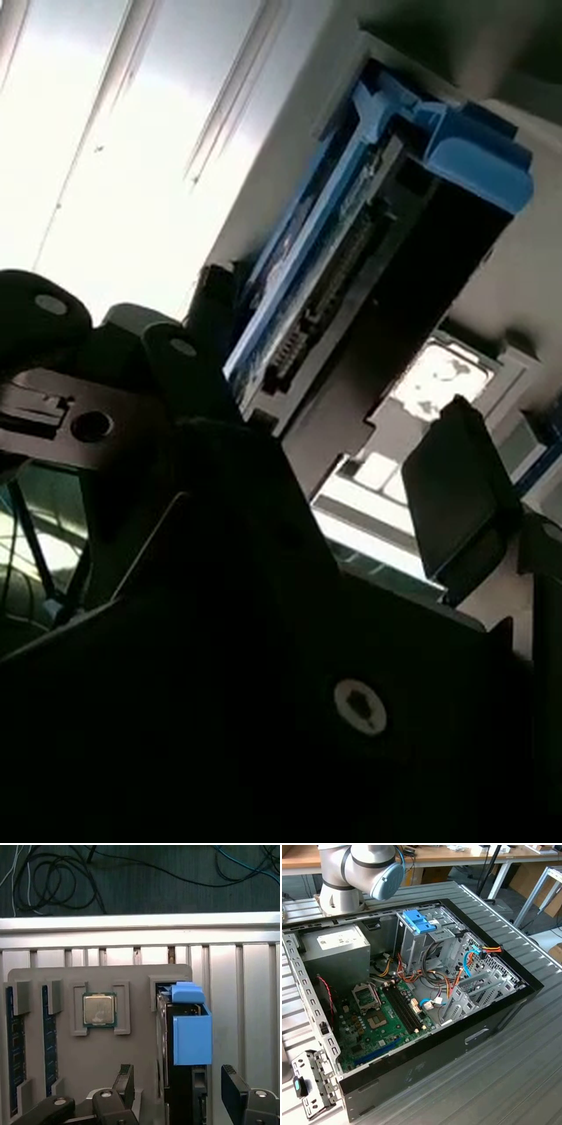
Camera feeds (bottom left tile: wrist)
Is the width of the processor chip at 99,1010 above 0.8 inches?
Yes
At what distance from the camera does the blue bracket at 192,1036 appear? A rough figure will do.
0.13 metres
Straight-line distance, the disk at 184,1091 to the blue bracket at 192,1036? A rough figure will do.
0.03 metres
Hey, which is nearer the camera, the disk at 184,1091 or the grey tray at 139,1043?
The disk
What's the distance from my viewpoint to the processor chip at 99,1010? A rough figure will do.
0.27 metres
